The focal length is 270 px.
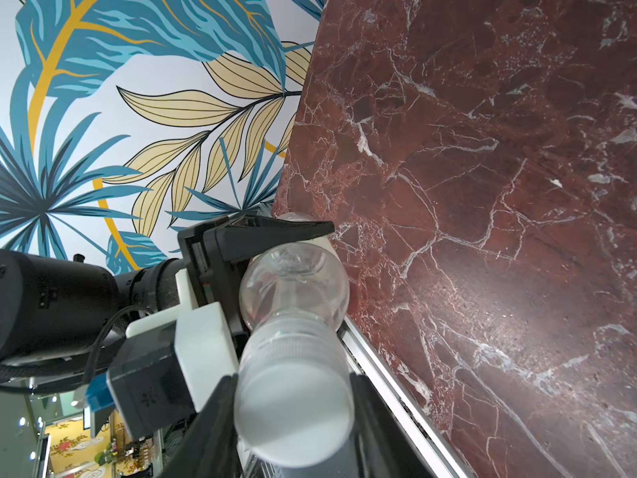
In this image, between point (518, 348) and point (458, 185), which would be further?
point (458, 185)

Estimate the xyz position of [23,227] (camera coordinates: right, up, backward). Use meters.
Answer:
(-0.571, 0.020, -0.470)

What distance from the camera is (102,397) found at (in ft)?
0.343

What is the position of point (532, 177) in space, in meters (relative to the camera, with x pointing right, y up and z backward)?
(0.207, 0.056, -0.280)

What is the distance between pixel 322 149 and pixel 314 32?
267 mm

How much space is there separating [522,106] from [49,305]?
0.407 m

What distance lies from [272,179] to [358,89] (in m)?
0.346

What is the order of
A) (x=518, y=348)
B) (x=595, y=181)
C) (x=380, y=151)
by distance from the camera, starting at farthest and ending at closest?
(x=380, y=151)
(x=518, y=348)
(x=595, y=181)

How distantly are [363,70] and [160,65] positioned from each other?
36.3cm

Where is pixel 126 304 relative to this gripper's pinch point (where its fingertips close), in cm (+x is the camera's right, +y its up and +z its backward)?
(-12.9, 0.6, -8.5)

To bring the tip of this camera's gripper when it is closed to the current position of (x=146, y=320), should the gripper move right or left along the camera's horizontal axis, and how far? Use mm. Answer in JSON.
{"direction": "left", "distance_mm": 77}

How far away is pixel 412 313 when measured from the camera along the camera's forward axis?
38.7 centimetres

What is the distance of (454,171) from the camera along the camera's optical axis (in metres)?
0.337

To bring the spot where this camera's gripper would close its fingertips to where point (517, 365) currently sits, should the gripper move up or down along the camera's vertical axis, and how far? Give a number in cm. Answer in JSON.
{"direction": "down", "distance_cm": 7.1}

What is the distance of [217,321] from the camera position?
0.113m

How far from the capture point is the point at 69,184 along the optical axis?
0.475 m

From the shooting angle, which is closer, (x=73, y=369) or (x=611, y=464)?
(x=73, y=369)

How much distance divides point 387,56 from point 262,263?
1.260 feet

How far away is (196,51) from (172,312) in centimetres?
52.8

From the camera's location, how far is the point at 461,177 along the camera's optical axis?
0.331 meters

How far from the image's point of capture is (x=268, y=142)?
0.662m

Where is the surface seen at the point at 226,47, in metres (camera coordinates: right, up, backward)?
(-0.181, 0.349, -0.506)

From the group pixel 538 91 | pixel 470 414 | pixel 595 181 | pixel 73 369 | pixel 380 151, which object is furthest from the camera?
pixel 380 151

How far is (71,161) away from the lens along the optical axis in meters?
0.457

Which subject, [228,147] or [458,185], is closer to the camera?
[458,185]

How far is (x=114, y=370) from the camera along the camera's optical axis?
3.76 inches

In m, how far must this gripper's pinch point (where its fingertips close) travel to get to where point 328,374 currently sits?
0.023
